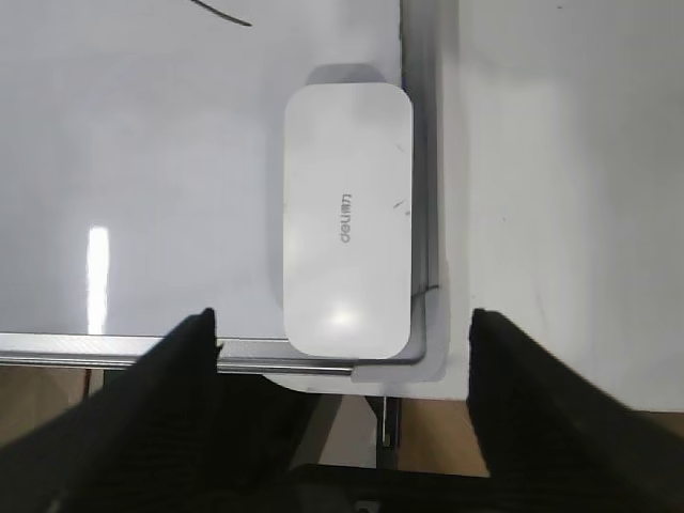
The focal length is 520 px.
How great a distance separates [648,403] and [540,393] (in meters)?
0.23

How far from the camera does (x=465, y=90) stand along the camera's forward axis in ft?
0.93

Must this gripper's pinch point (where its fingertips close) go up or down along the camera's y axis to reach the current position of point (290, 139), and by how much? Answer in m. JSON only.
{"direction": "up", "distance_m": 0.074}

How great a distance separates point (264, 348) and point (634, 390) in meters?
0.20

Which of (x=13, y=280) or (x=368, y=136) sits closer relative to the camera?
(x=368, y=136)

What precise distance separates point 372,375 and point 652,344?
145 millimetres

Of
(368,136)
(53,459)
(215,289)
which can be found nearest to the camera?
(53,459)

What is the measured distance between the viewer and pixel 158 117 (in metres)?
0.30

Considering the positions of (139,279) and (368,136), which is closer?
(368,136)

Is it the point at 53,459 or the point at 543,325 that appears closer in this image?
the point at 53,459

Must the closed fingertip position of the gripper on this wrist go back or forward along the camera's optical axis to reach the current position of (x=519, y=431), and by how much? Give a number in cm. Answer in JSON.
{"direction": "back", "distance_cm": 2.8}

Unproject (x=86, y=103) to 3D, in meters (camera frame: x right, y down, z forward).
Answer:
(-0.148, -0.077, 0.303)

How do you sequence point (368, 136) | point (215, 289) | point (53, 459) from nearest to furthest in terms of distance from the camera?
point (53, 459), point (368, 136), point (215, 289)

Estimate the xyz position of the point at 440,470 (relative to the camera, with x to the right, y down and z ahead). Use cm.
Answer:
(5.8, 14.0, 31.5)

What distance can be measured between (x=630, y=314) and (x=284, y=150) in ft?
0.65

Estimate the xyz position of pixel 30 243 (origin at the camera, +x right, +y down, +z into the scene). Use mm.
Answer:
(-183, 4, 309)

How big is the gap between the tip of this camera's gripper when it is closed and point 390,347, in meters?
0.14

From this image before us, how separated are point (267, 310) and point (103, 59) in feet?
0.56

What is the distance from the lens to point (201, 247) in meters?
0.30

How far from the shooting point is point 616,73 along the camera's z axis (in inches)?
10.74

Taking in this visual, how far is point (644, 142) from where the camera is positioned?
27.2cm

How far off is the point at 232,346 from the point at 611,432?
242 mm

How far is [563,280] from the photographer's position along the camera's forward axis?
278 mm

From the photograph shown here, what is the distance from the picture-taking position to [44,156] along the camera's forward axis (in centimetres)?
30.7

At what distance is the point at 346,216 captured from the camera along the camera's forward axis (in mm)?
252

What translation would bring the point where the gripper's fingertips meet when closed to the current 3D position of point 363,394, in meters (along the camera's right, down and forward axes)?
(0.012, 0.063, 0.174)

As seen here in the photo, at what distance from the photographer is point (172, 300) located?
0.30 m
